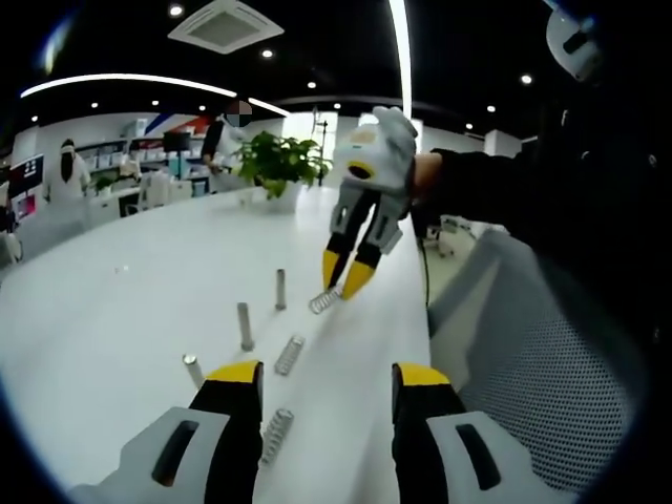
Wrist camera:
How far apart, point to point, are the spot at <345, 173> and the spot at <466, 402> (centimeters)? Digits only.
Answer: 27.7
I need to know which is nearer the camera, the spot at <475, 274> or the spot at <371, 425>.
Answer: spot at <371, 425>
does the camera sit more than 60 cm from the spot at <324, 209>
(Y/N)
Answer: Y
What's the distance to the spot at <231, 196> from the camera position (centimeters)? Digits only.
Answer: 114.0
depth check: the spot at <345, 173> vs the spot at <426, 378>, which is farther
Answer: spot at <345, 173>
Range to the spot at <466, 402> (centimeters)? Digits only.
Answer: 16.9
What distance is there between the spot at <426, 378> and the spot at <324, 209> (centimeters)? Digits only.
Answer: 96.5
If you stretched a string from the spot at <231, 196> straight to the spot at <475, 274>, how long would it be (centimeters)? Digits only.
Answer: 123.3
